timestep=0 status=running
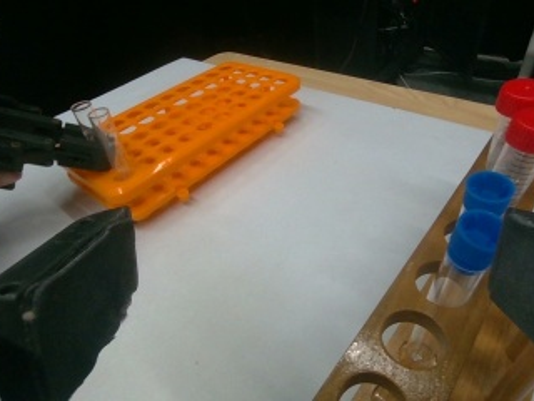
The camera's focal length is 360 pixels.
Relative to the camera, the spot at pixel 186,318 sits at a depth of 10 inches.
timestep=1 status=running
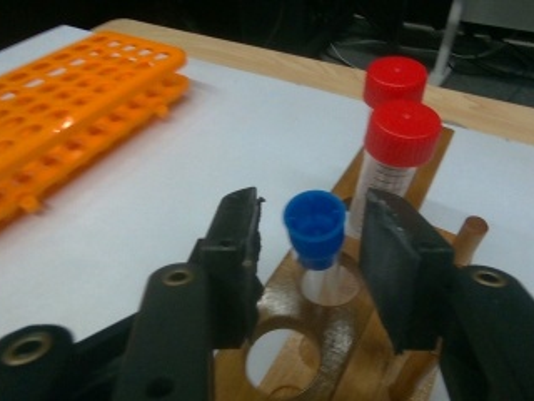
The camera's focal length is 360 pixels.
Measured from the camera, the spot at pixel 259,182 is 11 inches away.
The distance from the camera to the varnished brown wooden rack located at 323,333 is 4 inches.
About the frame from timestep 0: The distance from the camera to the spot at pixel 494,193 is 5 inches.
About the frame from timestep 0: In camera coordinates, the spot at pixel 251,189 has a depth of 13 inches.
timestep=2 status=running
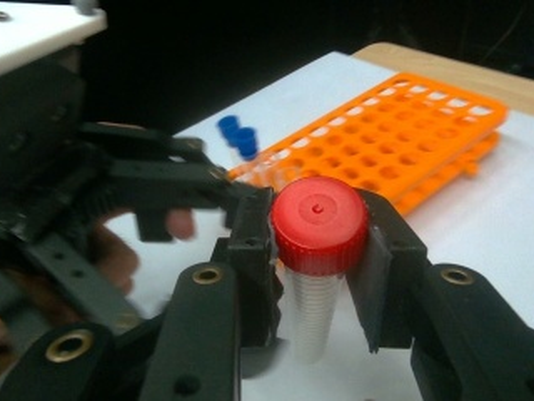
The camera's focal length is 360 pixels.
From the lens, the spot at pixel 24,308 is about 4 inches away.
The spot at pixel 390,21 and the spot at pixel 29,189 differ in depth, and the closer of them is the spot at pixel 29,189.
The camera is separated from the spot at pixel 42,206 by 5 inches.
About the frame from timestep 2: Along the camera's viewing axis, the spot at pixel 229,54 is 39 inches out.
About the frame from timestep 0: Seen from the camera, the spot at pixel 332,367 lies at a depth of 8 inches.
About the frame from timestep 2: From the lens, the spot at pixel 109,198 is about 6 inches away.
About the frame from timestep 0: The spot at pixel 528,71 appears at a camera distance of 54 inches.
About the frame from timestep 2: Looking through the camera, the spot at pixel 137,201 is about 6 inches away.
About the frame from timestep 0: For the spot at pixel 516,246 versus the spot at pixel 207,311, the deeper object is the spot at pixel 207,311.
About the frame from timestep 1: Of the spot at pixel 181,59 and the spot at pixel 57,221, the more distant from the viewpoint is the spot at pixel 181,59.
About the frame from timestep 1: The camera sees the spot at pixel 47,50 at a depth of 19 inches.
